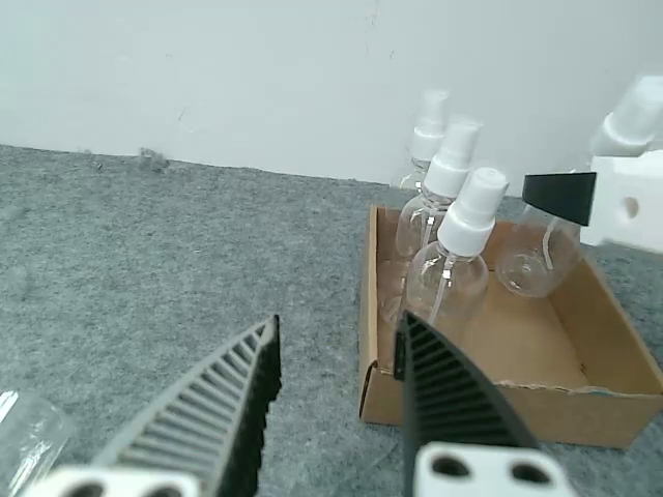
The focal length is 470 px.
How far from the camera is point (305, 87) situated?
485 millimetres

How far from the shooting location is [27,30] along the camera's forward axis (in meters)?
0.47

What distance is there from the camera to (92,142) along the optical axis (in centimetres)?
54.2

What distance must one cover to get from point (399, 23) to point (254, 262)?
26.3cm

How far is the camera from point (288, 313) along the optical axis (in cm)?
35.7

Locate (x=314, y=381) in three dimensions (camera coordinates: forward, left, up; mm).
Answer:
(306, 10, -85)

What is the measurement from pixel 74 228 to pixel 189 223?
3.99 inches

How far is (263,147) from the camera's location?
1.736 feet

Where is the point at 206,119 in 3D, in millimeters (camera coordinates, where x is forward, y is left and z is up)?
(515, 135, 145)

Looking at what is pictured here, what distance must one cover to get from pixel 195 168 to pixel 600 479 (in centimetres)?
47.0

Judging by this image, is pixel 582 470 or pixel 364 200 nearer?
pixel 582 470

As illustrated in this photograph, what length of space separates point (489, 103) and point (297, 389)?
355 millimetres

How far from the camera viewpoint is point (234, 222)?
456 millimetres

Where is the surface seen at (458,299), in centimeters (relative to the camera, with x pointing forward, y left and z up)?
(26.3, -7.2, -2.7)

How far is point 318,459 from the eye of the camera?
0.26 meters

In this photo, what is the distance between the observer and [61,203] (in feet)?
1.52

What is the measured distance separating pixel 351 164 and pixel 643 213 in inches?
14.36

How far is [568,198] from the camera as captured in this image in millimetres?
224

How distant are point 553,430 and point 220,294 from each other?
248 mm

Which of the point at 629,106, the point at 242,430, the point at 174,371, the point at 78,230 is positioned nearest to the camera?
the point at 242,430

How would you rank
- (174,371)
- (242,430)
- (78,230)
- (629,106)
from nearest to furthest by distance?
(242,430) < (629,106) < (174,371) < (78,230)

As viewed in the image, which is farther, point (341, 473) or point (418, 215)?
point (418, 215)

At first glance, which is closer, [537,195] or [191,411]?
[191,411]
